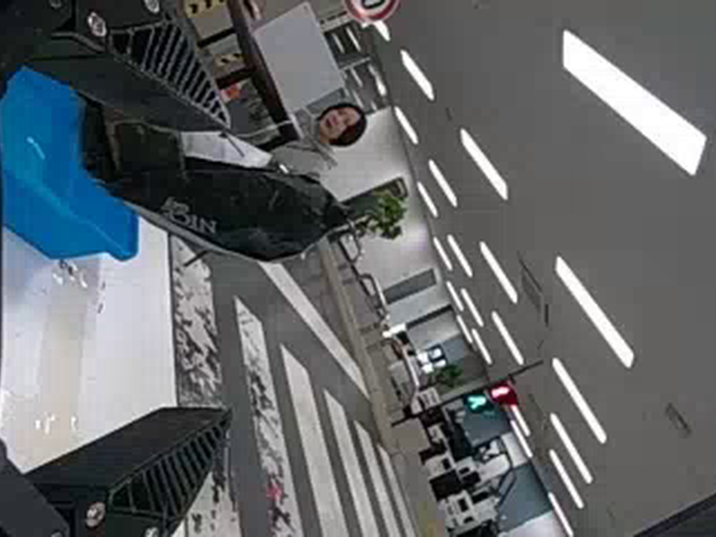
Input: How far away does pixel <714, 168> sit from the point where this was shot? Reply in plain English.
Output: It's 2.28 m away.
Input: How far away does pixel <495, 50> sit from the point where this was shot? Reply in plain English.
Output: It's 4.33 m away.
Input: How far away does pixel <142, 347> sit from the point where this was shot? Reply in plain English.
Output: It's 0.63 m away.
Input: How far away does pixel <222, 287> sit from the point where this was shot? Reply in plain English.
Output: It's 3.35 m away.
Input: How far away does pixel <305, 388> sit from the point where this was shot? Reply in plain English.
Output: It's 4.15 m away.
